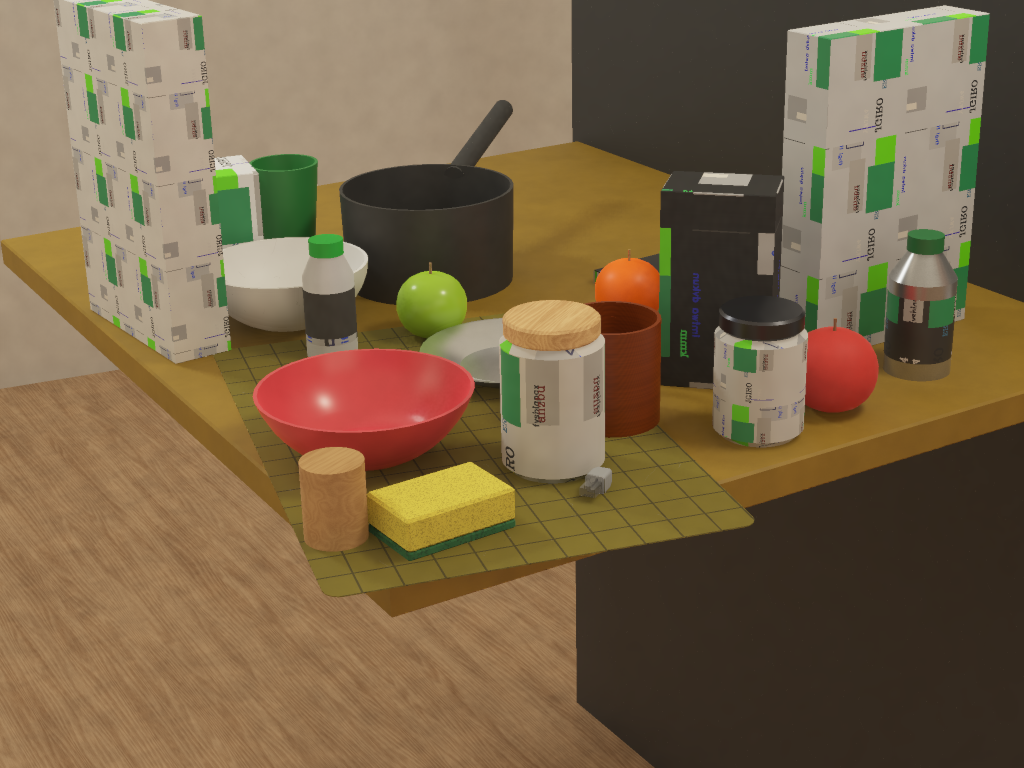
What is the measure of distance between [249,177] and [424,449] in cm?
46.9

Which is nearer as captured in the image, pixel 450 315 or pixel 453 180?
pixel 450 315

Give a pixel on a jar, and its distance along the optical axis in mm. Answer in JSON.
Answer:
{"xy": [760, 371], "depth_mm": 1276}

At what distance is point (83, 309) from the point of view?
5.364 feet

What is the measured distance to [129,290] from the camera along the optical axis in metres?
1.539

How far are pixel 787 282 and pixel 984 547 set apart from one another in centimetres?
42.0

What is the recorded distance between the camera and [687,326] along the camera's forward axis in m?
1.399

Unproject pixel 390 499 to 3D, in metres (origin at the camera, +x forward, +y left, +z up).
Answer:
(1.163, 0.083, -0.079)

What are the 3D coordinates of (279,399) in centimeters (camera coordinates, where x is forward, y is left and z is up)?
(132.4, 18.0, -1.2)

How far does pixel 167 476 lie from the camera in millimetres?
3303

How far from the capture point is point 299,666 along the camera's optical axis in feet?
8.679

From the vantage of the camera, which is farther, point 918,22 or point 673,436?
point 918,22

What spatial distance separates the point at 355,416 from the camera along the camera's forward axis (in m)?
1.355

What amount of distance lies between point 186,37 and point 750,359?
21.16 inches

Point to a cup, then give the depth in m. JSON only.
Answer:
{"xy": [287, 194], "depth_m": 1.673}

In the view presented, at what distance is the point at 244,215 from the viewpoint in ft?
5.352

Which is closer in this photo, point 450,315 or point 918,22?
point 918,22

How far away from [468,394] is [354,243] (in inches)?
15.77

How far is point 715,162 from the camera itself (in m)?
1.961
